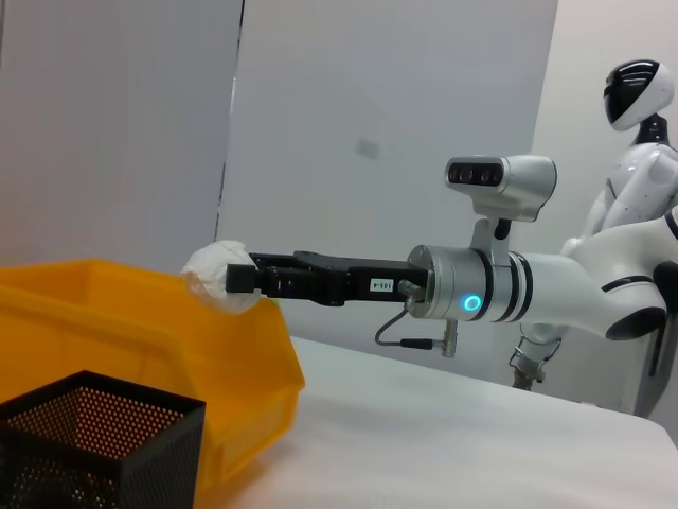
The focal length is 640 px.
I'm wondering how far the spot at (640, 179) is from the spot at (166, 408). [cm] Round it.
roughly 184 cm
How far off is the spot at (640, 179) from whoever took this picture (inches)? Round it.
73 in.
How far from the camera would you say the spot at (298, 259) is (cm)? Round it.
Roughly 50 cm from the viewpoint.
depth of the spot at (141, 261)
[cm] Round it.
Depth: 74 cm.
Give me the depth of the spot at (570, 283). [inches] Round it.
Maybe 21 in.
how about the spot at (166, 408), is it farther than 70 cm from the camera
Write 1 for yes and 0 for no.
0
